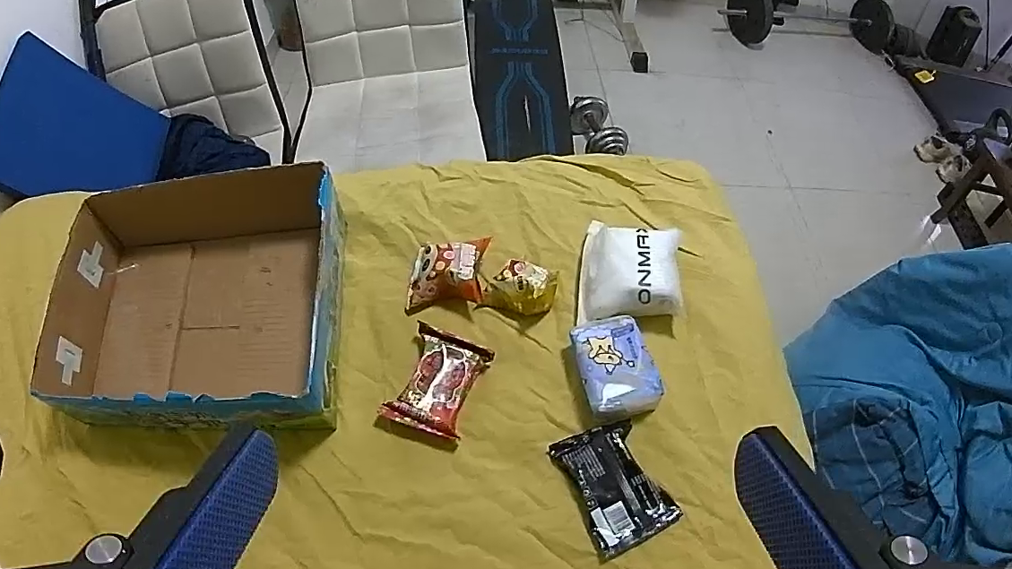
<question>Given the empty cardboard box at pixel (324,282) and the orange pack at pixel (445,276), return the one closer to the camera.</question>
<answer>the empty cardboard box</answer>
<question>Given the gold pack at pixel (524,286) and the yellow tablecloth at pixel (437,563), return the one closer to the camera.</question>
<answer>the yellow tablecloth</answer>
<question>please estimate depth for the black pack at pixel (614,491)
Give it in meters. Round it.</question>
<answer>Estimated at 0.47 meters.</answer>
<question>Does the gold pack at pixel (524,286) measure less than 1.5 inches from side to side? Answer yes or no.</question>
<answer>no</answer>
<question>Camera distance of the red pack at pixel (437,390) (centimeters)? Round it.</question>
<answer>The red pack at pixel (437,390) sits about 52 centimeters away.</answer>
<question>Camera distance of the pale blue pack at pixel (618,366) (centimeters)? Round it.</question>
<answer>About 52 centimeters.</answer>
